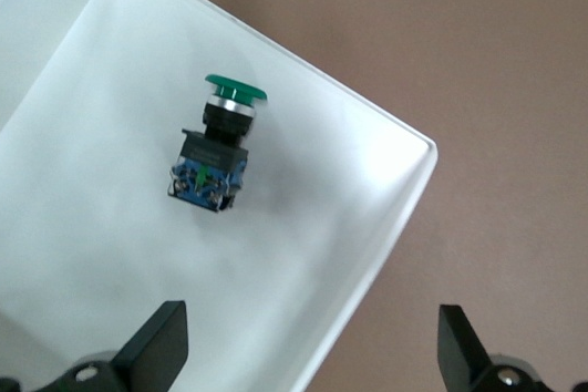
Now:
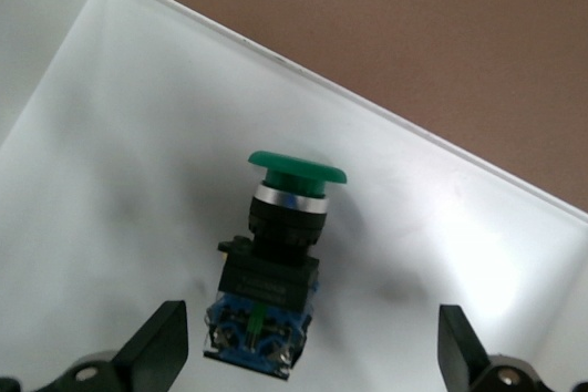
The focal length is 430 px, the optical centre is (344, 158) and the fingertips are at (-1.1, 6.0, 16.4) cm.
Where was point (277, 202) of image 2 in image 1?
[220, 105]
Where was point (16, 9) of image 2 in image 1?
out of view
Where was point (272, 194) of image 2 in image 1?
[218, 100]
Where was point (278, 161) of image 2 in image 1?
[223, 80]
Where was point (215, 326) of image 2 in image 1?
[176, 179]
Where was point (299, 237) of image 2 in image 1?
[232, 128]
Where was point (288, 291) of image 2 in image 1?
[221, 158]
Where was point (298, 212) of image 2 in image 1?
[234, 112]
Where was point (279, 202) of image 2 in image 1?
[222, 105]
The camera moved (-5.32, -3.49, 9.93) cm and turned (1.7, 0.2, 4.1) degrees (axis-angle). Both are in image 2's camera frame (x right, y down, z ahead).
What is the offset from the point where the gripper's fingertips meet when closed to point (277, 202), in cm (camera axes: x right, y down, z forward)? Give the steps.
Match in image 1: (220, 105)
Lens distortion: small
Corrected for the turn = (220, 105) rotated by (-1.7, -0.2, -4.1) degrees = (216, 127)
Parallax in y = 127 − 202 = -75 px
Pixels from centre = 127 − 158 = -31 px
Depth = (focal length × move down − pixels from centre × move ahead) ÷ parallax = (430 × (-3.49) − (-31) × 9.93) ÷ (-75) = (-1500.7 − (-307.83)) ÷ (-75) = -1192.87 ÷ (-75) = 15.9 cm
Right of the camera = (x − centre x) × depth ÷ focal length = (277 − 344) × 15.9 ÷ 430 = -2.5 cm
Down from the camera = (y − centre y) × depth ÷ focal length = (202 − 158) × 15.9 ÷ 430 = 1.6 cm
Offset = (right, down, depth) − fingertips = (-2.5, 1.6, 15.9) − (-1.1, 6.0, 16.4) = (-1.4, -4.4, -0.5) cm
Between the fingers? no
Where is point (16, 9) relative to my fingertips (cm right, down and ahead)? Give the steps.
Match in image 1: out of view, so can't triangulate
Depth by eye ≈ 17.0 cm
Right of the camera ≈ -13.2 cm
Down from the camera ≈ -6.0 cm
Offset = (right, down, depth) − fingertips = (-13.2, -6.0, 17.0) − (-1.1, 6.0, 16.4) = (-12.1, -12.0, 0.6) cm
Between the fingers? no
